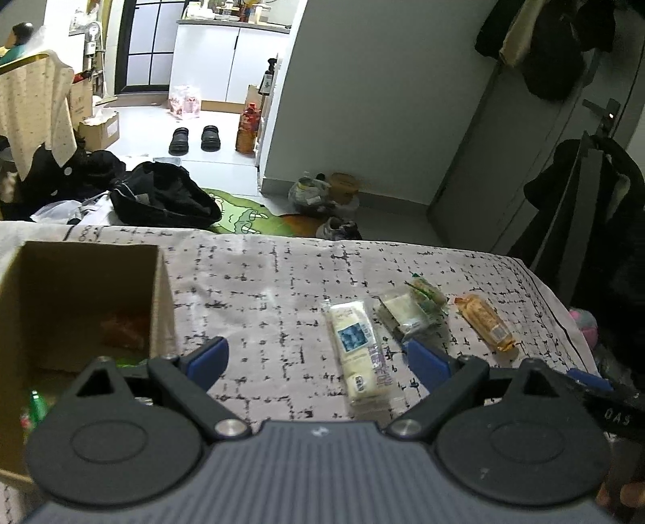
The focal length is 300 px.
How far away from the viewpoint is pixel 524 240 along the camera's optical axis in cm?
68.2

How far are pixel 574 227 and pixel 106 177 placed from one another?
5.018ft

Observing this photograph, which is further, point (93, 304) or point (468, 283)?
point (468, 283)

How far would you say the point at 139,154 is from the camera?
4.462 feet

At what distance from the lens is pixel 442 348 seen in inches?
13.64

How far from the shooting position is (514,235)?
3.410ft

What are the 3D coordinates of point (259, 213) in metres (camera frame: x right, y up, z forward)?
(-0.249, 0.228, 1.219)

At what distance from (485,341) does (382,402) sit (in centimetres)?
18.9

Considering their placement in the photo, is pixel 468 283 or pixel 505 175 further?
pixel 505 175

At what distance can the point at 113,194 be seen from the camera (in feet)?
2.530

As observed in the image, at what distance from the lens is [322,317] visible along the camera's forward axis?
34.4 cm

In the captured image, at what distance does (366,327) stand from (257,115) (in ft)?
4.952

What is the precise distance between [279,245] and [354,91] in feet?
3.297

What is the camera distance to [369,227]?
135.3cm

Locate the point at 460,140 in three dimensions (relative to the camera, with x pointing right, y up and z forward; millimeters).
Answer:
(718, 653, 1311)

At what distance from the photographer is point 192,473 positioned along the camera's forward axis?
0.141ft

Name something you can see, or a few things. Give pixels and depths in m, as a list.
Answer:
- blue label (353,336): 0.305 m
- cardboard box (161,290): 0.213 m
- small green pack (427,290): 0.348 m
- black bag (161,201): 0.865 m
- orange pack (486,322): 0.359 m
- silver-green pack (405,315): 0.345 m

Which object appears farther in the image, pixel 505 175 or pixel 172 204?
pixel 505 175
